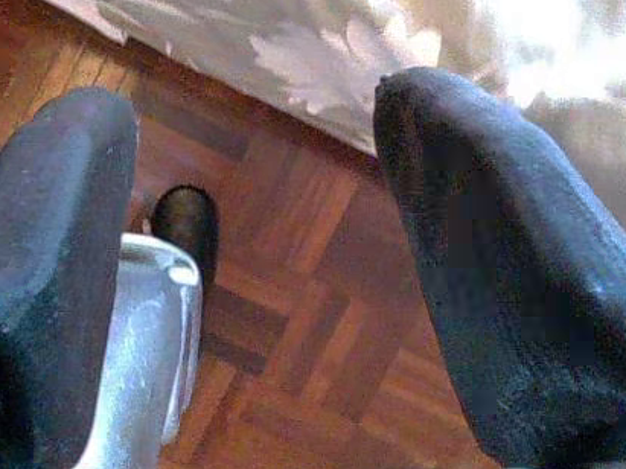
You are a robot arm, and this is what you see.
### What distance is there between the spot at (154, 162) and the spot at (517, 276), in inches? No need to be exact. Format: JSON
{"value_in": 24}

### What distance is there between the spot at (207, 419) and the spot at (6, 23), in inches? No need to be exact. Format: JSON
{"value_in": 19}

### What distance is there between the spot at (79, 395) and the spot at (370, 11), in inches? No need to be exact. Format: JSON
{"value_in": 9}

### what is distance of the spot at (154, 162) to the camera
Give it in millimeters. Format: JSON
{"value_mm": 647}

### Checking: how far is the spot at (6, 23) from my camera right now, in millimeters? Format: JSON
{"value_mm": 601}

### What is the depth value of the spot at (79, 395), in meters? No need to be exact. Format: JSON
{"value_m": 0.07}

